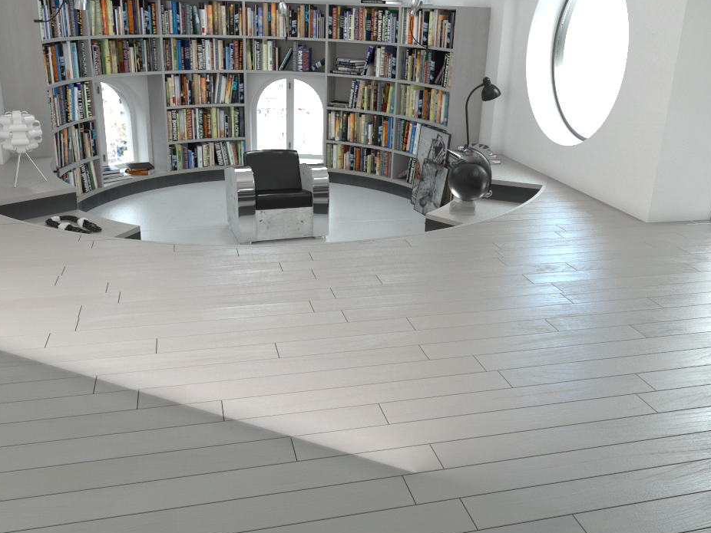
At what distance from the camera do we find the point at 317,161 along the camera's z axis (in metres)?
8.43

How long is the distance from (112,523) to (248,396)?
69cm

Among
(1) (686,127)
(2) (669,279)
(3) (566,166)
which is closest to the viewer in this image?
(2) (669,279)

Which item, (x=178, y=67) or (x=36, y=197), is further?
(x=178, y=67)

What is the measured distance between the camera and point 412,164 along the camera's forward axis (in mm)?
7425

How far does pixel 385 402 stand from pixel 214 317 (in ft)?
3.21

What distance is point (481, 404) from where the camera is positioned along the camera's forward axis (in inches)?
96.4

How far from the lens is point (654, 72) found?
14.5ft

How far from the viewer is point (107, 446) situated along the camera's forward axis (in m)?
2.16

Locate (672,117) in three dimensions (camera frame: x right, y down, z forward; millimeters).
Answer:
(2068, -970, 4378)

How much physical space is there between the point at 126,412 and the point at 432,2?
6053 mm

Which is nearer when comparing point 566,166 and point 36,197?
point 36,197

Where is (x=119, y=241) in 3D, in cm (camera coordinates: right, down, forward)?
(-136, -14, 393)

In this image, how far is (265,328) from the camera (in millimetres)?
2956

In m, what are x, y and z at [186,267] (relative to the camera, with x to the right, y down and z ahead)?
(-0.89, 0.00, 3.59)

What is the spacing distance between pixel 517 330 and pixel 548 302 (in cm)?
39

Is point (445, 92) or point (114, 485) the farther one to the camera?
point (445, 92)

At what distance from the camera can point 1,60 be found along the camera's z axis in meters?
5.55

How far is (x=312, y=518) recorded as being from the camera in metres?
1.89

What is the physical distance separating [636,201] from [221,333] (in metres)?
3.19

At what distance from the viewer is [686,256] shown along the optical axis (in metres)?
4.00

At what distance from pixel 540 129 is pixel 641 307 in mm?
2971

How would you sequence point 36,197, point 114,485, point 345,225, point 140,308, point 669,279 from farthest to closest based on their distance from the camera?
point 345,225
point 36,197
point 669,279
point 140,308
point 114,485
